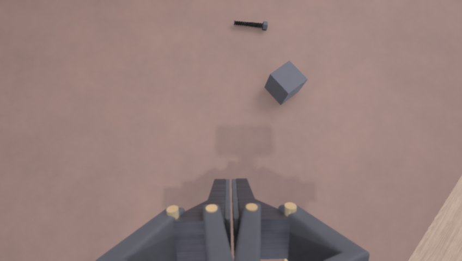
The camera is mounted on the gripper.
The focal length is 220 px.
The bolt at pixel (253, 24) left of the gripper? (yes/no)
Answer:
no
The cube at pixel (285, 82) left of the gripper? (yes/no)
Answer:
no
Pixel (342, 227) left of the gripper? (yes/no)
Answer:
no
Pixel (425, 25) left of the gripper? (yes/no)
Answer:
no
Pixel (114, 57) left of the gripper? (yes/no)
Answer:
yes
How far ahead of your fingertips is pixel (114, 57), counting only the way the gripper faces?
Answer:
Approximately 16.3 cm.
